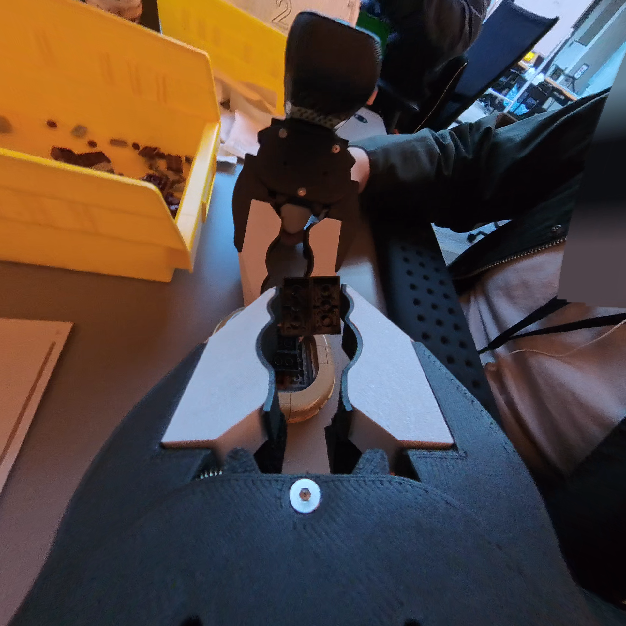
(1) What's the depth of the spot at (514, 162) in this frame? Answer in m. No need to be exact. Just the number.
Solution: 0.33
(2) I want to know how far the spot at (487, 166) is from the camera. Answer in m. No need to be exact. Just the number.
Solution: 0.35
(3) what is distance of the spot at (463, 74) to the camera
Answer in m. No need to be exact. Just the number.
Solution: 1.01
